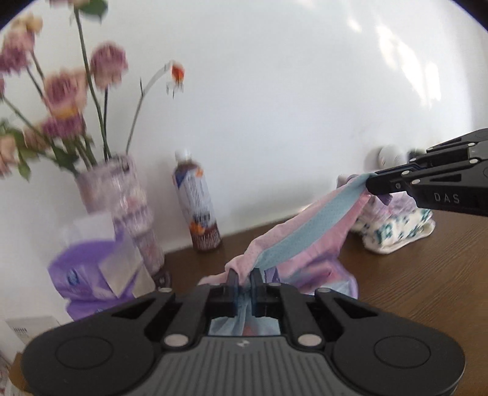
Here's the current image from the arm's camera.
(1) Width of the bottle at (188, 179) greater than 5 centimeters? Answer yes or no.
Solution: yes
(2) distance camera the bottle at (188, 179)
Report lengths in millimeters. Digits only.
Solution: 406
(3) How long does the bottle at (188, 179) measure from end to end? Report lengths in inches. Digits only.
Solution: 8.3
